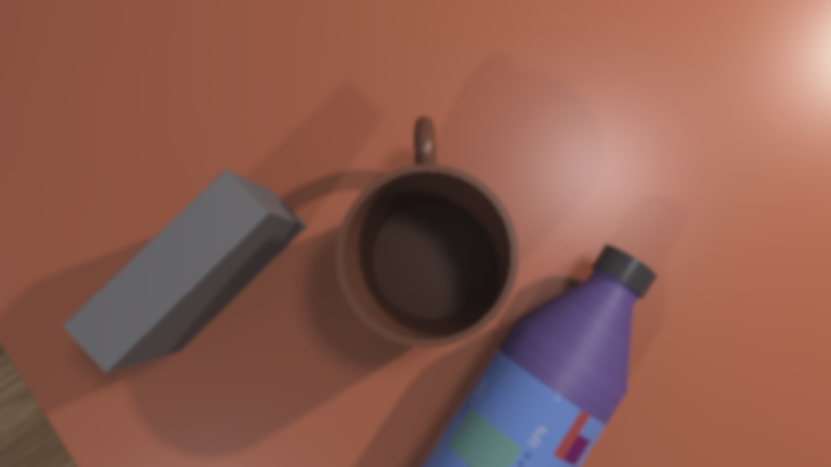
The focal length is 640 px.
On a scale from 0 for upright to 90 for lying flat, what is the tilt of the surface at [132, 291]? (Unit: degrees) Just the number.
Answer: 90
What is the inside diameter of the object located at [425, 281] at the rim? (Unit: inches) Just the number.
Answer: 2.9
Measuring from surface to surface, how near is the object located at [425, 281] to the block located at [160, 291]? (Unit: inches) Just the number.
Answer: 1.3
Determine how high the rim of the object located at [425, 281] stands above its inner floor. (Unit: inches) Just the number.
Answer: 3.0
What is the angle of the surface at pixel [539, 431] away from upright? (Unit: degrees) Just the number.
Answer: 90
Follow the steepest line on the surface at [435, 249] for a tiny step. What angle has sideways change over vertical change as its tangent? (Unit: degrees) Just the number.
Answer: 90
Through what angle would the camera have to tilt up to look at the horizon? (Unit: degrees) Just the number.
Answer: 85
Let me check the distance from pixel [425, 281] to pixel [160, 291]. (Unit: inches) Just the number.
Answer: 5.3
